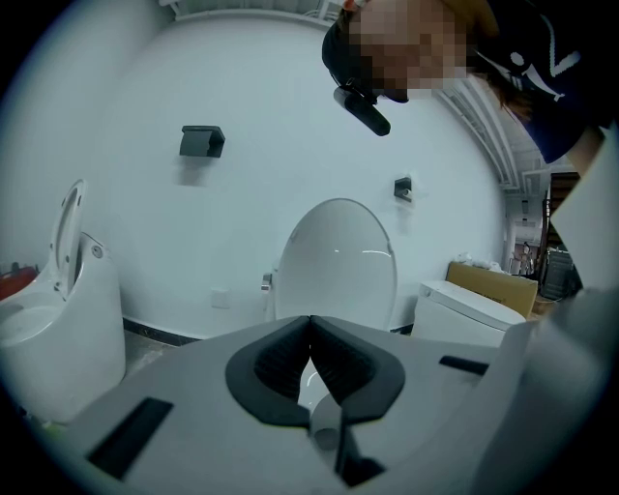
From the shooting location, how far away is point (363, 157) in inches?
29.90

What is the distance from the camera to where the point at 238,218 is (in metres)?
0.622

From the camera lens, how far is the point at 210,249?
1.972ft

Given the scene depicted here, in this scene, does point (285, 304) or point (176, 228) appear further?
point (176, 228)

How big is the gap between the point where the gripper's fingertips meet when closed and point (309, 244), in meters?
0.277

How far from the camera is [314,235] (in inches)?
15.21

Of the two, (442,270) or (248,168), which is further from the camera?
(442,270)

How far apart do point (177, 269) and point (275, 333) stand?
2.594ft

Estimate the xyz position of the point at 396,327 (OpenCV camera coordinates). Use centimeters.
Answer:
(68.8, 64.8, 98.2)

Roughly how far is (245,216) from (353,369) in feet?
2.234

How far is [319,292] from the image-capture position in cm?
37.9

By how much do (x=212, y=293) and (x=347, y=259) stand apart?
64.5 cm

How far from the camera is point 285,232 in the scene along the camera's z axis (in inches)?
26.87

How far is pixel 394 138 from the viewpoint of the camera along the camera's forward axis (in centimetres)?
81.6

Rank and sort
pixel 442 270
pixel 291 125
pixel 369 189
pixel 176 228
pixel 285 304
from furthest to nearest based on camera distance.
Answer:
1. pixel 442 270
2. pixel 369 189
3. pixel 291 125
4. pixel 176 228
5. pixel 285 304

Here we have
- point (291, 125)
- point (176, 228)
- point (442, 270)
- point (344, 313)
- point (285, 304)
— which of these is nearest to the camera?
point (285, 304)

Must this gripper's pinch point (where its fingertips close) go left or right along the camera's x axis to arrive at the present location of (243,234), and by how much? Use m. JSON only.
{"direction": "left", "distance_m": 0.312}

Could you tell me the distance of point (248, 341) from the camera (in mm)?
68

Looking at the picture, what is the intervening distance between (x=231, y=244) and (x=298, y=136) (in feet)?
2.079

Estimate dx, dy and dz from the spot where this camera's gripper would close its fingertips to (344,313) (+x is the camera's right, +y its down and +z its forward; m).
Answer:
(0.092, 0.140, 0.280)

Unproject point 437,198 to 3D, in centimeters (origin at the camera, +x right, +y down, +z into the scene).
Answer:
(110.7, -41.3, 99.8)

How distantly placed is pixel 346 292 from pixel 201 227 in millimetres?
666

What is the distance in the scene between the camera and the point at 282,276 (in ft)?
1.167

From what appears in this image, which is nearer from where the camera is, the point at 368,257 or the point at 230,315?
the point at 368,257

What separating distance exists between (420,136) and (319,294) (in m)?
1.494

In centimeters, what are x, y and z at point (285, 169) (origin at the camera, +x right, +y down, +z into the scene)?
(-11.6, -37.1, 65.6)

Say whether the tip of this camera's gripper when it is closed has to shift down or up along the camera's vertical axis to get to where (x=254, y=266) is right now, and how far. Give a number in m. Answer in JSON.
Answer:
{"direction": "down", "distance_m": 0.041}
